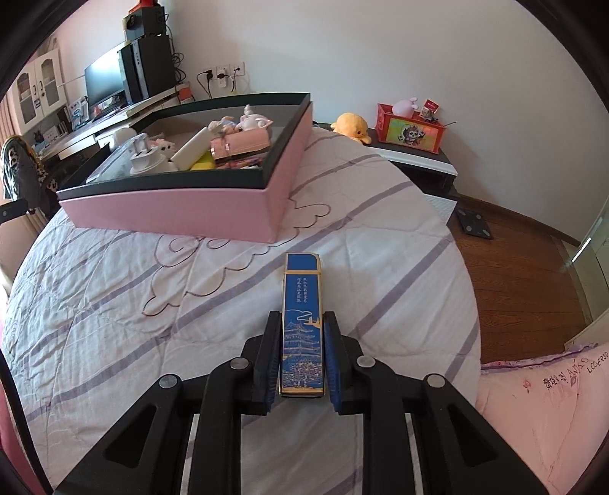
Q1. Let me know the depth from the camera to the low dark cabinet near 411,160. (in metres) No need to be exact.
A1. Depth: 0.90 metres.

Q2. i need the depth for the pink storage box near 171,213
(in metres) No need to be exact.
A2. 0.16 metres.

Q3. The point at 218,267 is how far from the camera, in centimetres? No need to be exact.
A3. I'd estimate 15 centimetres.

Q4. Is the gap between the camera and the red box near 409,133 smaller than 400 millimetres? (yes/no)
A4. no

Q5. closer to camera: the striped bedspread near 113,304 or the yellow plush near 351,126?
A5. Pretty sure it's the striped bedspread.

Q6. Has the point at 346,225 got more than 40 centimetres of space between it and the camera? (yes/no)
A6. no

